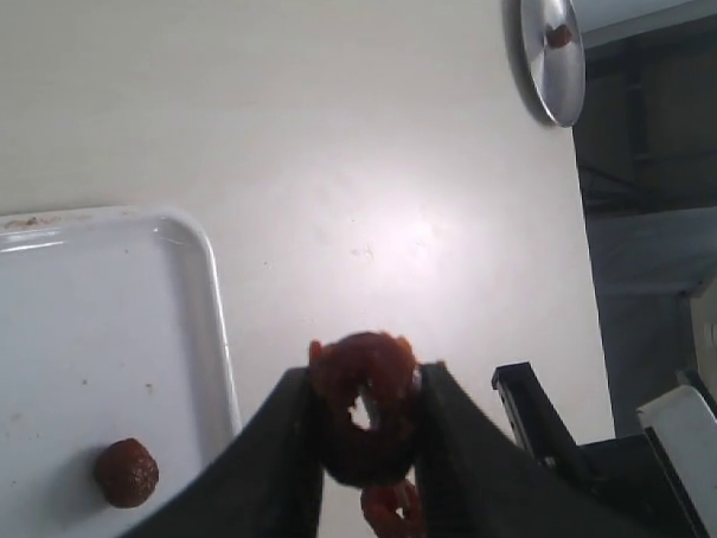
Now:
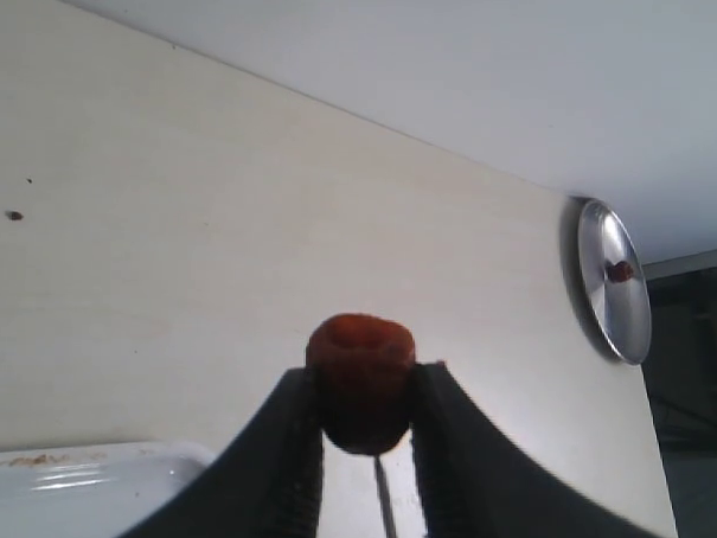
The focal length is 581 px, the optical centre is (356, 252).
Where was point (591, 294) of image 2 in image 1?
[531, 61]
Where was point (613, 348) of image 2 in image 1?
[548, 113]
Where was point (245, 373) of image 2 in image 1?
[206, 144]
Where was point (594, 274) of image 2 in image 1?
[534, 40]
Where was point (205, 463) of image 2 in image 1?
[183, 223]
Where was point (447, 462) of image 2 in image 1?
on the gripper
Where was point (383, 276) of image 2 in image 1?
[328, 46]
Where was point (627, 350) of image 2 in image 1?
[560, 114]
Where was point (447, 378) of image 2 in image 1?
on the gripper
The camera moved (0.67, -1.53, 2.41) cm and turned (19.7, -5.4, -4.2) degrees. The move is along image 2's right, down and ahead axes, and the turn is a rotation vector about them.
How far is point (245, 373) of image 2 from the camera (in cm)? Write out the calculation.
Same point in image 1: (206, 144)
Lens distortion: small
Without the rotation = (206, 144) rotated by (-19.7, 5.4, 4.2) degrees = (265, 337)
Disparity in y = 337 - 373 = -36 px
Pixels from centre = 337 - 252 = 85 px
Depth = (focal length * move down - pixels from centre * move ahead) / disparity = (581 * (-1.53) - 85 * 2.41) / (-36) = (-888.93 - 204.85) / (-36) = -1093.78 / (-36) = 30.4 cm
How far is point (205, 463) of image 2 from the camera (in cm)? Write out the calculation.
Same point in image 1: (183, 223)
Lens distortion: small
Without the rotation = (183, 223) rotated by (-19.7, 5.4, 4.2) degrees = (231, 415)
Disparity in y = 415 - 463 = -48 px
Pixels from centre = 415 - 252 = 163 px
Depth = (focal length * move down - pixels from centre * move ahead) / disparity = (581 * (-1.53) - 163 * 2.41) / (-48) = (-888.93 - 392.83) / (-48) = -1281.76 / (-48) = 26.7 cm
